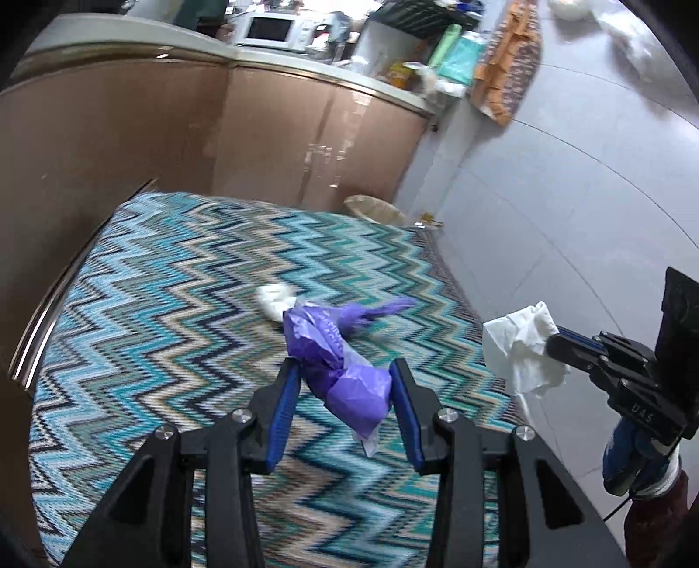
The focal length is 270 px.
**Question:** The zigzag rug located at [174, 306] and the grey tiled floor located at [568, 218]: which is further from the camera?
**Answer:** The grey tiled floor

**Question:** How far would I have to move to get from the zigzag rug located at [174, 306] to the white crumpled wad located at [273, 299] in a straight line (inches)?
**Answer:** 4.4 inches

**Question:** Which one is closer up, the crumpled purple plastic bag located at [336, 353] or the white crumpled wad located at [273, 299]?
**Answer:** The crumpled purple plastic bag

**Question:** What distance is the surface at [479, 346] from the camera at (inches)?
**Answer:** 14.0 inches

